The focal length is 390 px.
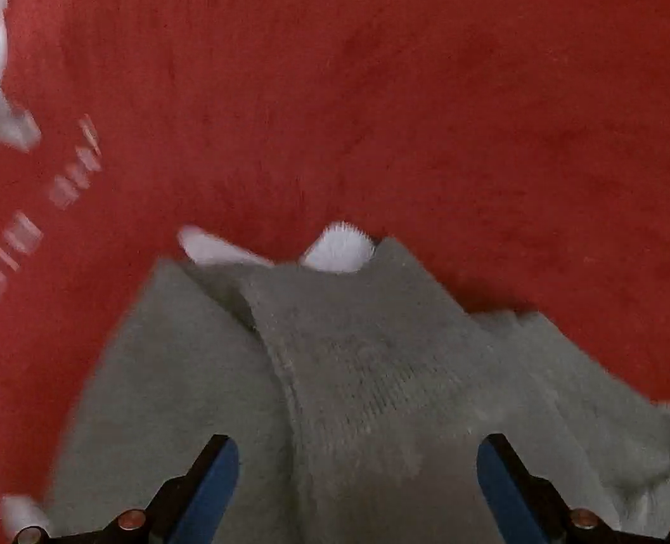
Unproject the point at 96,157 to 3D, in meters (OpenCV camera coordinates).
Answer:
(-0.204, -0.107, 0.281)

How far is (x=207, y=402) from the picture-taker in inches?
5.23

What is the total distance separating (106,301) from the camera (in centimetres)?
20.1

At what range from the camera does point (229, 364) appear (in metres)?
0.142

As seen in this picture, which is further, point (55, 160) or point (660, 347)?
point (55, 160)

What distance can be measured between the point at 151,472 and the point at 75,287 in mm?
149

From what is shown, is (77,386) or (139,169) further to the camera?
(139,169)

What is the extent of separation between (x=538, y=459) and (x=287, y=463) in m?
0.095

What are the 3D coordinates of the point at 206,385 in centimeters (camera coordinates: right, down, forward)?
(-4.9, 4.1, 13.7)

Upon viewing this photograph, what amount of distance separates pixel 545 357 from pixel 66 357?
0.252m

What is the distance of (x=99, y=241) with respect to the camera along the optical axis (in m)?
0.229

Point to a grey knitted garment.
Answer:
(366, 389)

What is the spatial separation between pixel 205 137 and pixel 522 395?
231 millimetres

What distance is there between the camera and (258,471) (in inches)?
4.79

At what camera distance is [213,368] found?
140 millimetres

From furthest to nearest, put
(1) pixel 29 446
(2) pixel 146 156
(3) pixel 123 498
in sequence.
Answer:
(2) pixel 146 156 > (1) pixel 29 446 > (3) pixel 123 498

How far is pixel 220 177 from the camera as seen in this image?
0.736ft

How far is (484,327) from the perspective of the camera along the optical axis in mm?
159
